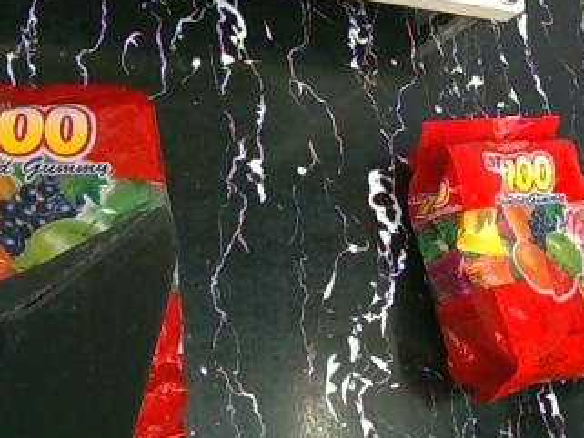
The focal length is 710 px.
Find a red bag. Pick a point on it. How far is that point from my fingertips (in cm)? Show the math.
Where the fingertips would meet: at (386, 233), depth ≈ 14.9 cm
Red bag: at (499, 197), depth ≈ 46.6 cm
Forward = object depth − fingertip depth = 46.6 − 14.9 = 31.7 cm
Right of the fingertips ≈ 7.0 cm
Down from the fingertips ≈ 1.7 cm
Straight-line distance = √(forward² + right² + down²) = √(31.7² + 7.0² + 1.7²) = 32.5 cm
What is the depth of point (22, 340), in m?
0.08
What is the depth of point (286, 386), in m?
0.39
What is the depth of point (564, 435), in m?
0.49
